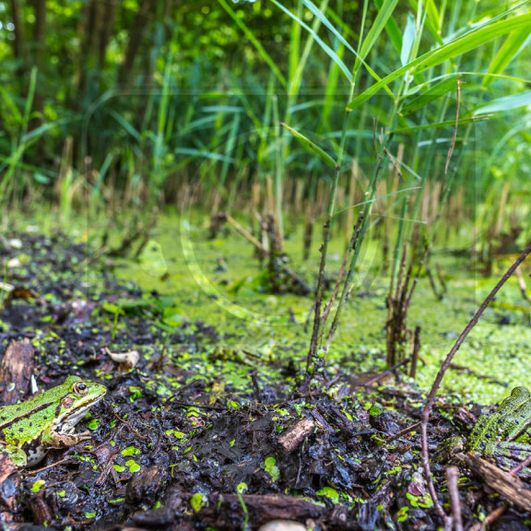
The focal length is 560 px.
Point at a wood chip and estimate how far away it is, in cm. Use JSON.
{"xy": [14, 372], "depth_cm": 36.1}
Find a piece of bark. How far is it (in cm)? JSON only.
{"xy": [266, 507], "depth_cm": 24.0}
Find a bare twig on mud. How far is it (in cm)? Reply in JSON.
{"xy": [476, 318], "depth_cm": 24.5}
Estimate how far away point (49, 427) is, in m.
0.288
